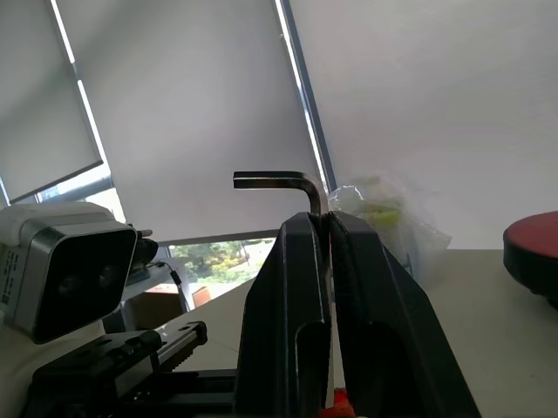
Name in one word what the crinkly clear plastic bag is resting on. Table
Given the surface at (359,181) and the hex key at (271,181), return the one farther from the camera. the surface at (359,181)
Along the viewing direction, how far away is the surface at (278,249), in mm? A rough figure will do. about 78 millimeters
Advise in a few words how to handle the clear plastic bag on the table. Pinch it gently from above.
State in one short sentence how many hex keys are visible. There is one hex key.
how far is it the hex key at (271,181) to the surface at (318,148)
(Unit: mm) A rough figure will do. about 797 millimeters
Any idea how far the surface at (312,259) is from the surface at (331,105), in mm? A rough figure will do. about 812 millimeters
